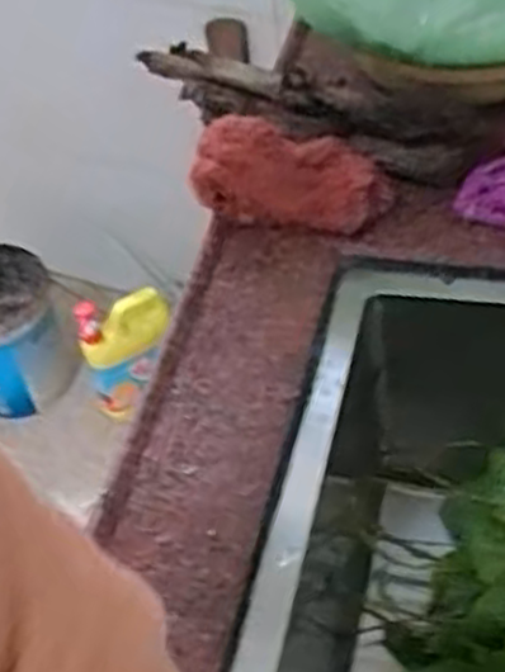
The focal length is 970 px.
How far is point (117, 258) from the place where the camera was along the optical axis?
70.49 inches

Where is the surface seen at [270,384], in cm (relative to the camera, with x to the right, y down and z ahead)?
(1.1, 3.1, 59.6)

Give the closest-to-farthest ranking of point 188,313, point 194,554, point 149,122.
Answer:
point 194,554
point 188,313
point 149,122

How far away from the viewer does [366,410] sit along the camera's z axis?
2.428 ft

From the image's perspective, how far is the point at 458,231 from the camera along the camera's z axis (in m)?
0.674

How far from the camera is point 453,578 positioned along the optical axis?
70.4cm

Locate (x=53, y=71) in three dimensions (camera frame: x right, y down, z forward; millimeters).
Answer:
(-323, -424, 1661)

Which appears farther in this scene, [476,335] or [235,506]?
[476,335]

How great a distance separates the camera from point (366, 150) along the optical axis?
2.334 ft

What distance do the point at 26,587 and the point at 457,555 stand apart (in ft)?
1.645

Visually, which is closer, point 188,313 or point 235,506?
point 235,506

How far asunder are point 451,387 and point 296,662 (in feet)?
0.784

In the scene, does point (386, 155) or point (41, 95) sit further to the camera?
point (41, 95)

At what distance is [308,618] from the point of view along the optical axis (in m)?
0.696

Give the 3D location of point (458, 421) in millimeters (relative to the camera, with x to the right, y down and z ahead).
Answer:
(161, 67, 752)

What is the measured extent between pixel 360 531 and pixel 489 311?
196mm

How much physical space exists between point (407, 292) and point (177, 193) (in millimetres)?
1088

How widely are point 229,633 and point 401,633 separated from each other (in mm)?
237

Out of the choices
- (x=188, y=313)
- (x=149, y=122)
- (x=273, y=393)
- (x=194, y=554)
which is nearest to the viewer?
(x=194, y=554)

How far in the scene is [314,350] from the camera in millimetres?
625

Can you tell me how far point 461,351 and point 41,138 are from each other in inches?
48.22

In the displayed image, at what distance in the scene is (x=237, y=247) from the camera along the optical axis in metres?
0.694

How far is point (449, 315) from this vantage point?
669 millimetres
